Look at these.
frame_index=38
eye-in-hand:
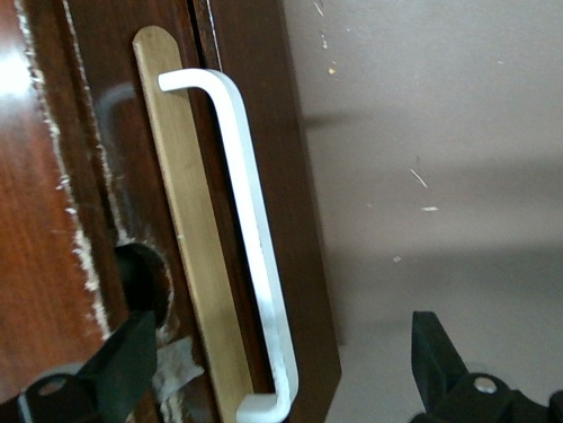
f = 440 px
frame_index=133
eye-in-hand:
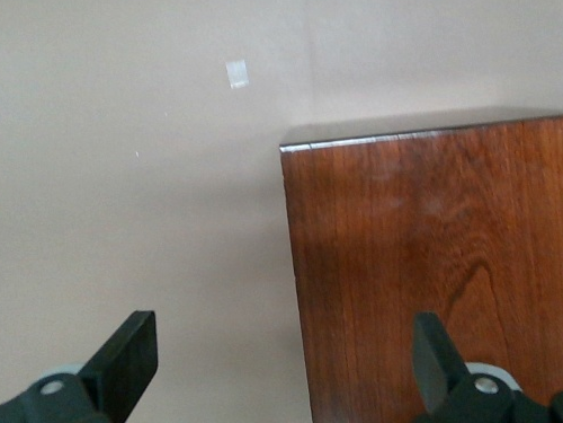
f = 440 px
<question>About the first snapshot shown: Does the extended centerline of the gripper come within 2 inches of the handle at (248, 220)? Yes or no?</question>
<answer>yes</answer>
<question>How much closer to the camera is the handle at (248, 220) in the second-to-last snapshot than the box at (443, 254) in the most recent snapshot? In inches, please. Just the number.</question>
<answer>7.2</answer>
